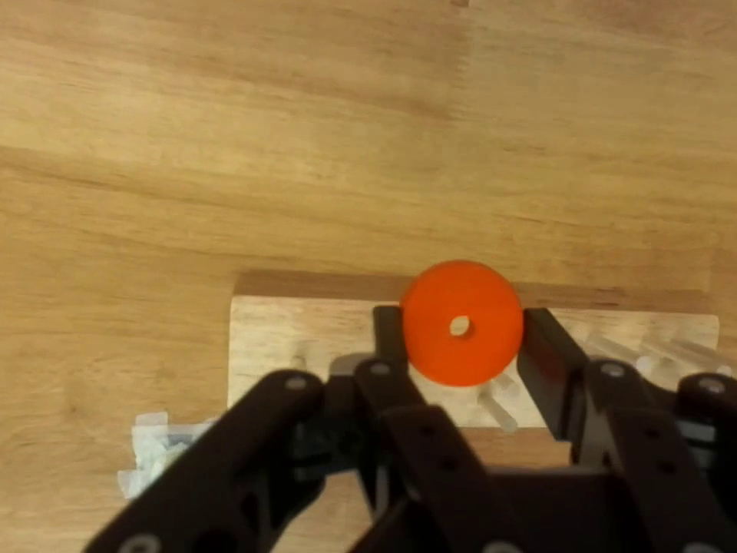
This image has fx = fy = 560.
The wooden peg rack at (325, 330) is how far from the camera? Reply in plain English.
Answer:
From where the picture was taken, the wooden peg rack at (325, 330) is about 22.5 cm away.
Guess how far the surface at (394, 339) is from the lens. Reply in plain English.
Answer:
The estimated depth of the surface at (394, 339) from the camera is 14.4 cm.
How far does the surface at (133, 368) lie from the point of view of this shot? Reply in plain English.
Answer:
The distance from the camera to the surface at (133, 368) is 22.6 cm.
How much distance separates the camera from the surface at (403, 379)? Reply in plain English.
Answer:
From the look of it, the surface at (403, 379) is 12.3 cm from the camera.
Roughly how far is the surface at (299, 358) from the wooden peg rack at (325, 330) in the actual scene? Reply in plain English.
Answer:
Between the surface at (299, 358) and the wooden peg rack at (325, 330), the distance is 1.5 cm.
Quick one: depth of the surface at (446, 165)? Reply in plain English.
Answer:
The surface at (446, 165) lies at roughly 23.5 cm from the camera.
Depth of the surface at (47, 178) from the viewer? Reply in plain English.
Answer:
In this image, the depth of the surface at (47, 178) is roughly 21.0 cm.
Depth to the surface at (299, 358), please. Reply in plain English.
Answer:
The distance from the camera to the surface at (299, 358) comes out to 22.5 cm.
